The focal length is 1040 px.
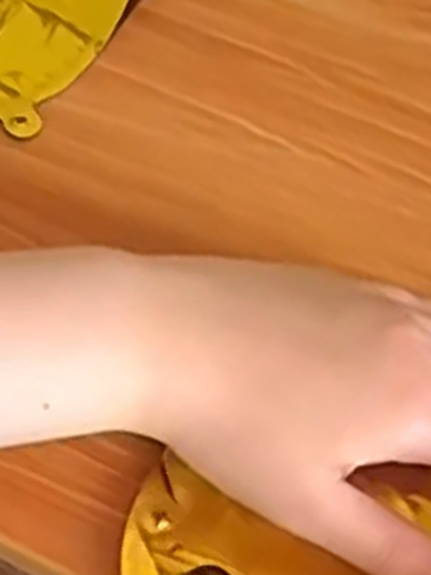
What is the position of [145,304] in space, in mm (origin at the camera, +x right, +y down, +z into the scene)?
(-21, 5, 316)

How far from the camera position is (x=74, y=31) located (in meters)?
0.450

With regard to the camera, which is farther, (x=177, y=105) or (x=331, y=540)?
(x=177, y=105)

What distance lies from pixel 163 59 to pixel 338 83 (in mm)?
75

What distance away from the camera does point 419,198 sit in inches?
16.47

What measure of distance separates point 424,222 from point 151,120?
4.64 inches

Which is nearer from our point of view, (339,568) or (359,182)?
(339,568)

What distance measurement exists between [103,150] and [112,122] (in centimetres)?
1.6

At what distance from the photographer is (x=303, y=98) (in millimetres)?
442

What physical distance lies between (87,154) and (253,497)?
0.168m

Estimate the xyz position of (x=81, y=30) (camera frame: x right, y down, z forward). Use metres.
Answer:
(-0.059, -0.113, 0.450)

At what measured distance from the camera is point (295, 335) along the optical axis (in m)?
0.320

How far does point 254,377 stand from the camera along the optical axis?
313 millimetres

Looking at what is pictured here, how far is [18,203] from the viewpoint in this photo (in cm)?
41.0

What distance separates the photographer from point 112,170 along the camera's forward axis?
1.370 feet

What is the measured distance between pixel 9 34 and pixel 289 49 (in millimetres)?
123

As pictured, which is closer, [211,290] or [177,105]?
[211,290]

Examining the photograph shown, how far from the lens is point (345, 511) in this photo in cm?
31.8

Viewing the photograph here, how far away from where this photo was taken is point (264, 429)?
313 mm

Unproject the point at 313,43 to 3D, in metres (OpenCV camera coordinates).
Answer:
(0.042, -0.106, 0.456)

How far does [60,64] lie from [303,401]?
20.3 centimetres
